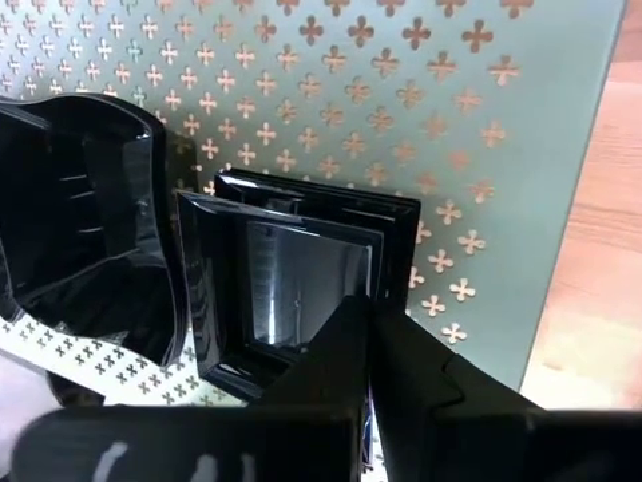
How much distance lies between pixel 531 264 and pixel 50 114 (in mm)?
155

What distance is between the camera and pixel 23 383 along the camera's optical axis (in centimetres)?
246.3

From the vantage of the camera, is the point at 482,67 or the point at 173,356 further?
the point at 173,356

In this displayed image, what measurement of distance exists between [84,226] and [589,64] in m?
0.182

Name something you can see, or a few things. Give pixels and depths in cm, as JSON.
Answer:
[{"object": "pale green perforated stand", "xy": [492, 149], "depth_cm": 11.6}, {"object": "square black plate", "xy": [290, 289], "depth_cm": 13.8}, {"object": "wavy-edged black plate", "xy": [70, 213], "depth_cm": 17.6}]

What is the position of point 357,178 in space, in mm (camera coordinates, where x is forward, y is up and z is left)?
(136, 19, -12)

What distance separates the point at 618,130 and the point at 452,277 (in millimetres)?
163

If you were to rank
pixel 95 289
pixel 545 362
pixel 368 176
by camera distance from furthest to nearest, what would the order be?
pixel 545 362, pixel 95 289, pixel 368 176

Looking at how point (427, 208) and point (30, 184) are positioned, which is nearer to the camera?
point (427, 208)

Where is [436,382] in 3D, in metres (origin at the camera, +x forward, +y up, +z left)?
(0.064, -0.021, -0.017)

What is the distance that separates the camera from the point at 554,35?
0.333 feet

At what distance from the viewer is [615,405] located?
267mm

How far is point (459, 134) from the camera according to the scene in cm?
11.8

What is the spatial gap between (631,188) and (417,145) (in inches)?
6.88

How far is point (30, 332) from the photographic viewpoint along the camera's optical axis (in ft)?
0.850

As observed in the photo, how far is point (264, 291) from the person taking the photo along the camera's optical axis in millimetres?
142

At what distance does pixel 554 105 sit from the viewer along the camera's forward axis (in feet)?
0.348

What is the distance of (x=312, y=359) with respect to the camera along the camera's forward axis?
0.071m
